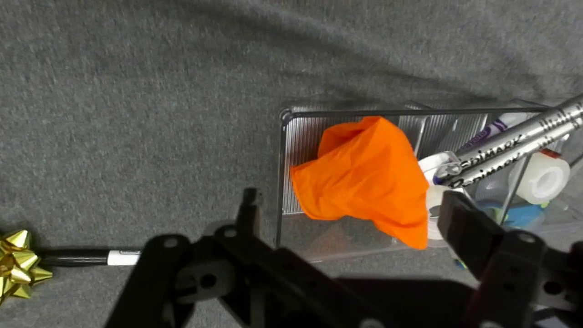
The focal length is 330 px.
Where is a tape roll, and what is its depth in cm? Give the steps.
Pixel: (544, 180)
Edge pixels: (533, 204), (554, 157)
Apparent size = sqrt((554 - 533)^2 + (204 - 157)^2) = 51 px
Actual size: about 5.3 cm
Distance = focal length * actual size / apparent size = 330 * 5.3 / 51 = 34.3 cm
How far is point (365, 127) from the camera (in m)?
0.236
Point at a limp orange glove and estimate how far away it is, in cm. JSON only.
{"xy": [365, 177], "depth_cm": 24.0}
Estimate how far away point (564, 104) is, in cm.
24.8
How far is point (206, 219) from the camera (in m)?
0.305
